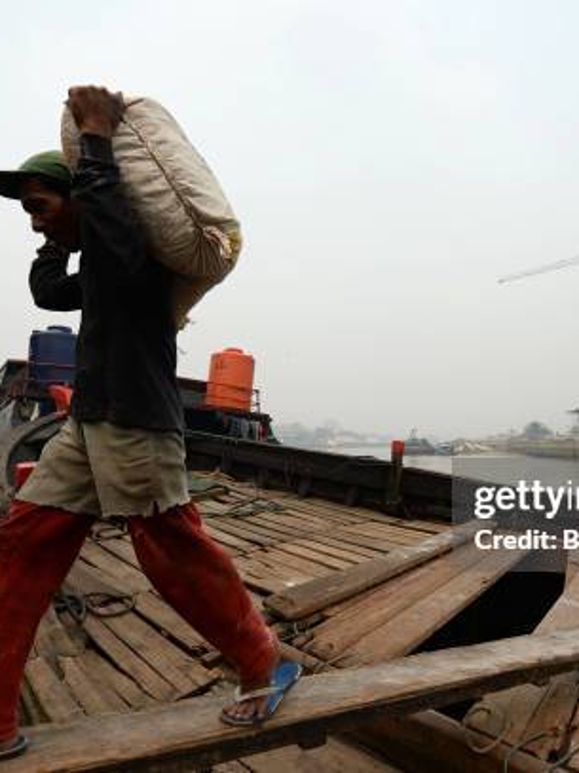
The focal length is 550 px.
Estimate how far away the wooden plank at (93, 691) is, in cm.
255.1
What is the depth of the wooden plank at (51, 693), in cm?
250.4
